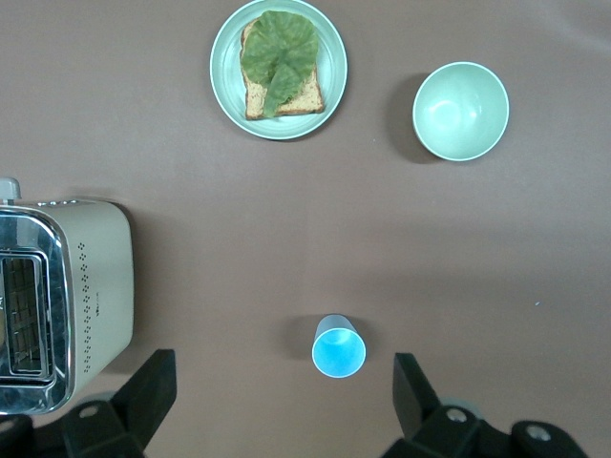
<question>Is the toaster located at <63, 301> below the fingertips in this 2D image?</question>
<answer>No.</answer>
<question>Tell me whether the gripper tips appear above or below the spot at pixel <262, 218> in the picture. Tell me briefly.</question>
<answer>In the picture, the gripper tips are below the spot at pixel <262, 218>.</answer>
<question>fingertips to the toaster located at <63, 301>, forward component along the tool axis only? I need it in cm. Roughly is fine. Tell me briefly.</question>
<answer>25cm.</answer>
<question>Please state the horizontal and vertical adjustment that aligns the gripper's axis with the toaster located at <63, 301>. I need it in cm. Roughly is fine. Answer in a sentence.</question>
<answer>Move the gripper 27cm left and 4cm down.</answer>
